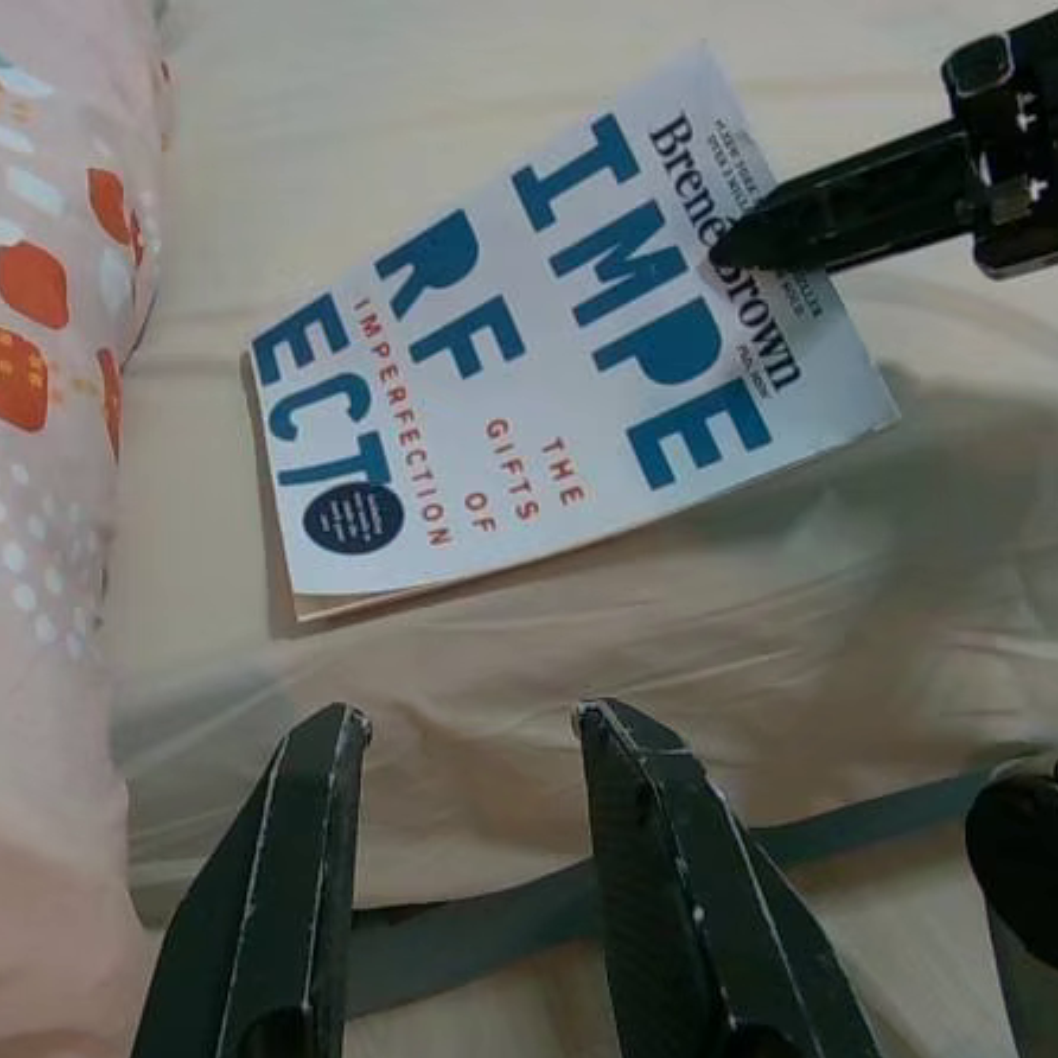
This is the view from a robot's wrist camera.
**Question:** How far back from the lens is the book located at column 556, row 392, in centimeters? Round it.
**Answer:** 34 centimeters or so.

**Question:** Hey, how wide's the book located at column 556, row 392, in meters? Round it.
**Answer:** Around 0.18 meters across.

